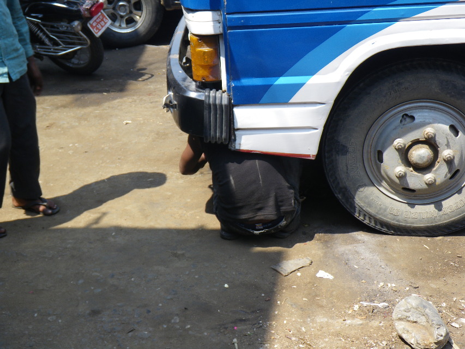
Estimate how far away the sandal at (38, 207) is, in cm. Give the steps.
Endpoints: (12, 201), (59, 208)
Actual size ≈ 25.1 cm
Size in the image = sqrt((59 - 12)^2 + (208 - 201)^2) = 48 px
Focal length ≈ 680 px
Distance = focal length * actual size / size in the image = 680 * 25.1 / 48 = 355.6 cm
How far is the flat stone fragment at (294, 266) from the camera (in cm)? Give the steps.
Endpoints: (277, 272), (308, 257)
Actual size ≈ 14.2 cm
Size in the image = sqrt((308 - 277)^2 + (272 - 257)^2) = 34 px
Distance = focal length * actual size / size in the image = 680 * 14.2 / 34 = 284.0 cm
